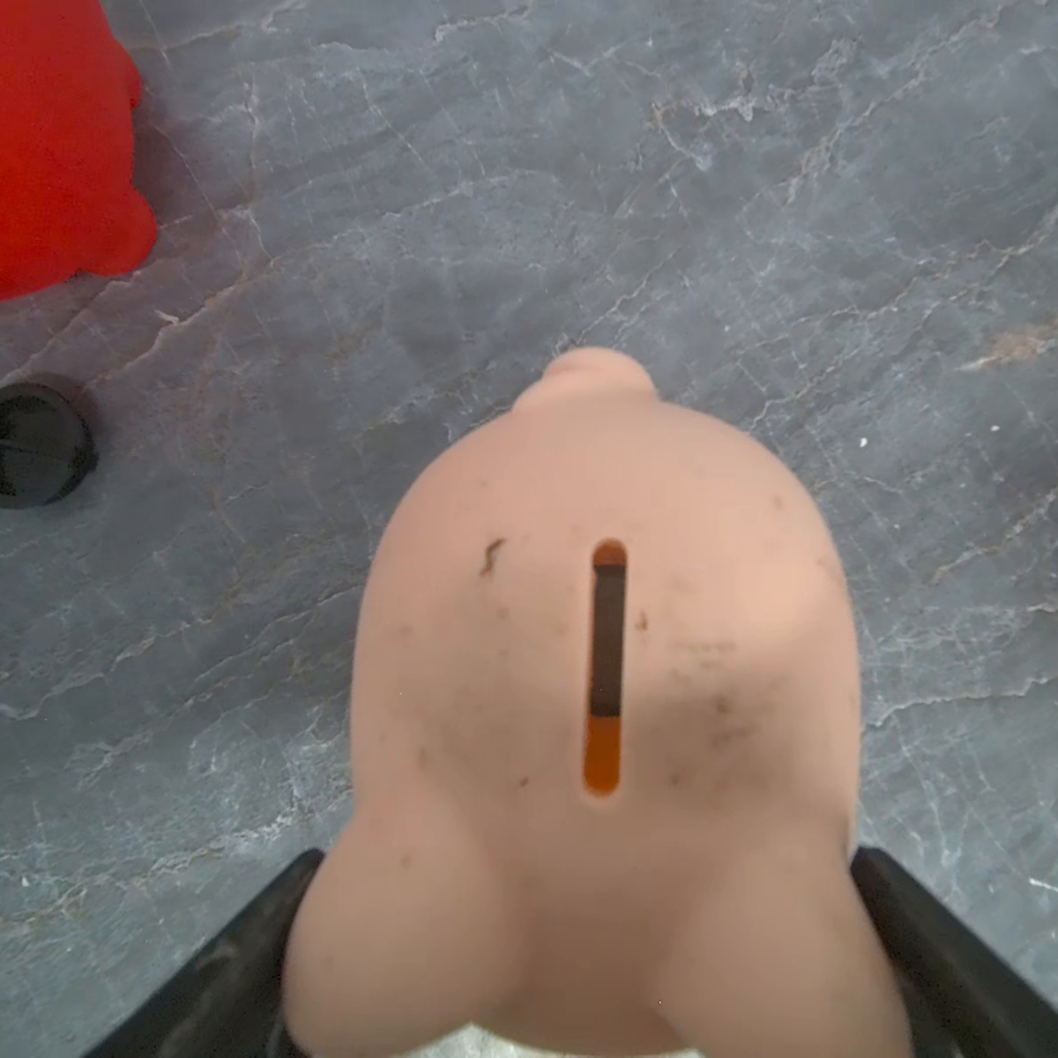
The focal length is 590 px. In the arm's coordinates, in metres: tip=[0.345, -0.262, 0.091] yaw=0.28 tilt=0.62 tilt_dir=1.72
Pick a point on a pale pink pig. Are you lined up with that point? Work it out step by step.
Pale pink pig: at (600, 641)
Where the gripper would land if it went straight down: (589, 870)
Gap right in the image ≈ 0.001 m
Gap up in the image ≈ 0.035 m
Image right, in the arm's axes = (cos(yaw), sin(yaw)) = (cos(0.28), sin(0.28)) = (0.961, 0.276)
Image up, in the arm's axes = (-sin(yaw), cos(yaw)) = (-0.276, 0.961)
Move = gap right × image right + gap up × image up = 0.001 × (0.961, 0.276) + 0.035 × (-0.276, 0.961) = (-0.009, 0.034) m
New position = tip + move = (0.345, -0.262) + (-0.009, 0.034) = (0.336, -0.228) m
Distance to move = √((-0.009)² + 0.034²) = 0.035 m
Lined up (within 0.02 m)? 0.035 ≥ 0.02, so no
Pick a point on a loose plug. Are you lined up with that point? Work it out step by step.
Loose plug: at (27, 443)
Where the gripper would land if it went straight down: (589, 870)
Gap right in the image ≈ -0.160 m
Gap up in the image ≈ 0.089 m
Image right, in the arm's axes = (cos(yaw), sin(yaw)) = (cos(0.28), sin(0.28)) = (0.961, 0.276)
Image up, in the arm's axes = (-sin(yaw), cos(yaw)) = (-0.276, 0.961)
Move = gap right × image right + gap up × image up = -0.160 × (0.961, 0.276) + 0.089 × (-0.276, 0.961) = (-0.178, 0.041) m
New position = tip + move = (0.345, -0.262) + (-0.178, 0.041) = (0.167, -0.221) m
Distance to move = √((-0.178)² + 0.041²) = 0.183 m
Lined up (within 0.02 m)? 0.183 ≥ 0.02, so no
